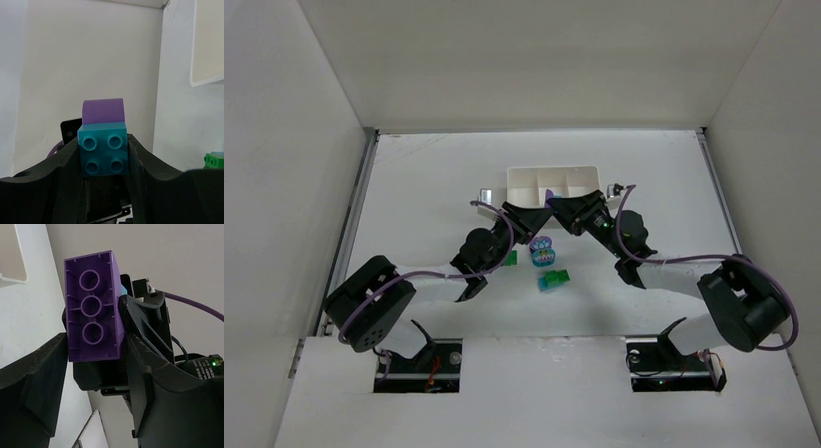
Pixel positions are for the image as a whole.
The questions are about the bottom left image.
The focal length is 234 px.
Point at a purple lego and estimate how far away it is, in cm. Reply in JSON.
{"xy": [92, 305], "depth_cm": 14.4}
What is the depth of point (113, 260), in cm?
14.5
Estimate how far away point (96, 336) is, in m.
0.143
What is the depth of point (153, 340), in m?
0.187
